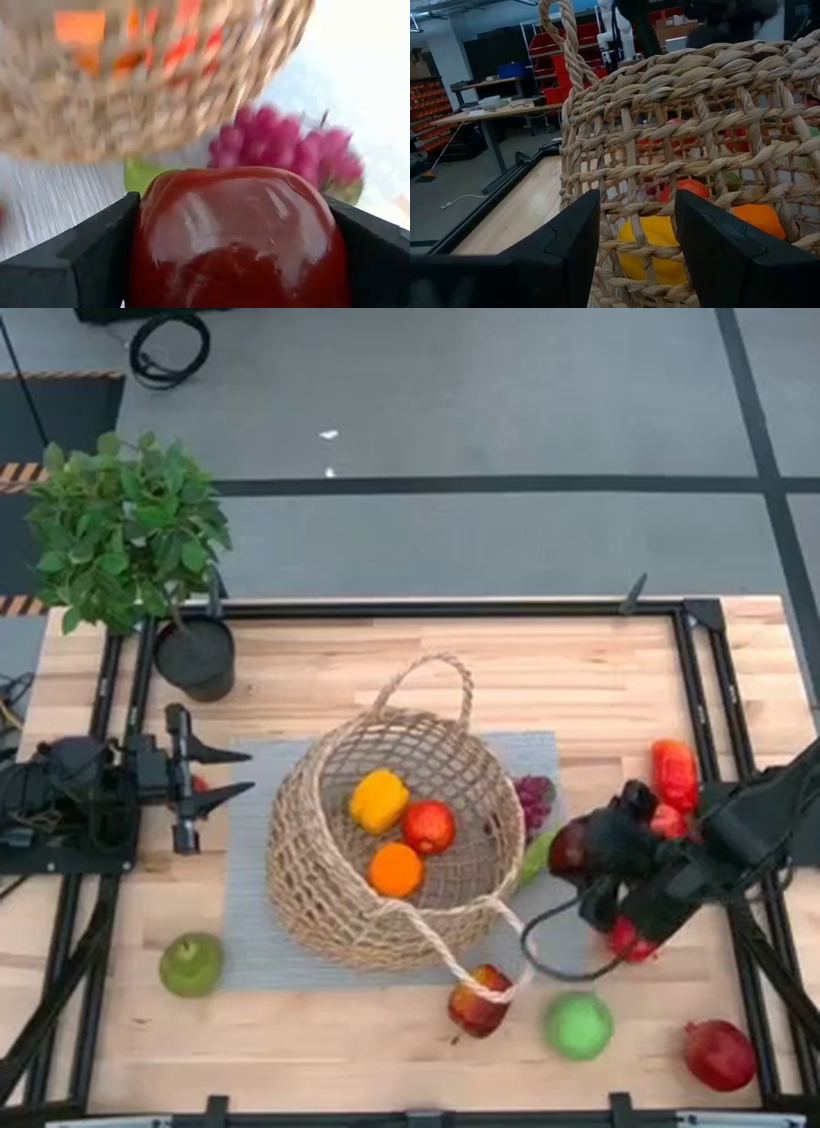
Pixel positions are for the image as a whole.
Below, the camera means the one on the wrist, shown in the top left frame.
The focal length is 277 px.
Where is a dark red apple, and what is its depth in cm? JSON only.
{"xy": [236, 235], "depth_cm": 6.8}
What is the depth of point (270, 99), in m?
0.278
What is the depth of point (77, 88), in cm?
11.5
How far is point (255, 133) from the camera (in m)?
0.200
